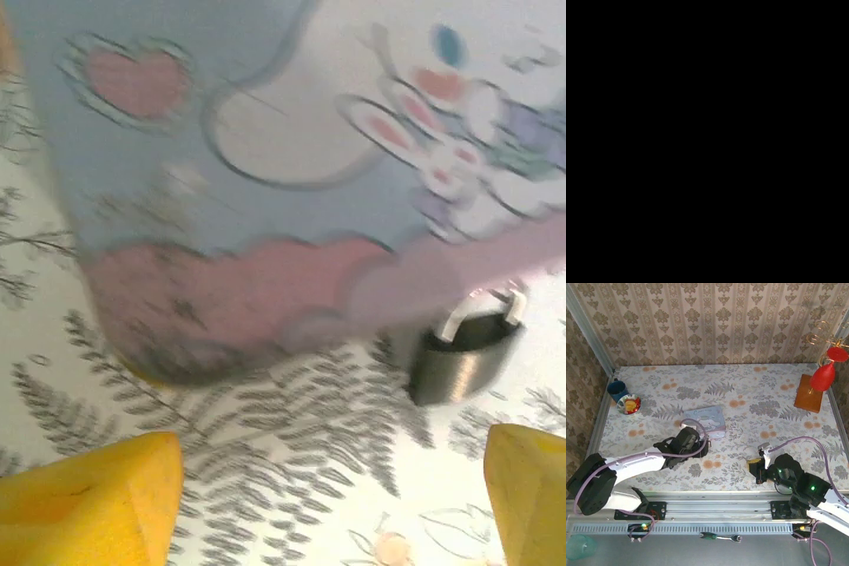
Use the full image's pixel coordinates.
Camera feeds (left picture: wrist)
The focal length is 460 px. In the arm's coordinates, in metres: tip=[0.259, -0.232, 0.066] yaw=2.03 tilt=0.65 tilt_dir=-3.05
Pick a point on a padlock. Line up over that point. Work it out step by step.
Padlock: pixel (463, 360)
Going straight down, the gripper lands at: (288, 418)
Error right in the image ~ 0.048 m
Error up in the image ~ 0.018 m
Image right, in the arm's axes = (cos(yaw), sin(yaw)) = (cos(2.03), sin(2.03)) = (-0.443, 0.896)
Image up, in the arm's axes = (-sin(yaw), cos(yaw)) = (-0.896, -0.443)
Move = error right * image right + error up * image up = 0.048 * (-0.443, 0.896) + 0.018 * (-0.896, -0.443) = (-0.037, 0.035) m
New position = tip + move = (0.259, -0.232) + (-0.037, 0.035) = (0.222, -0.197) m
Length of the move = sqrt((-0.037)**2 + 0.035**2) = 0.051 m
Lined up to begin with (within 0.02 m)? 0.051 >= 0.02, so no
